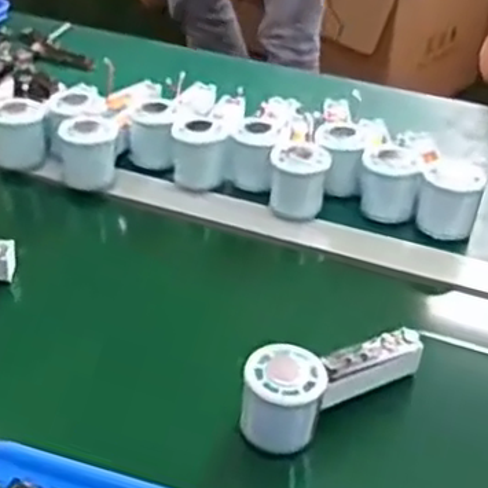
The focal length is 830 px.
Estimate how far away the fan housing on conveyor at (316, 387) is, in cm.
63.2
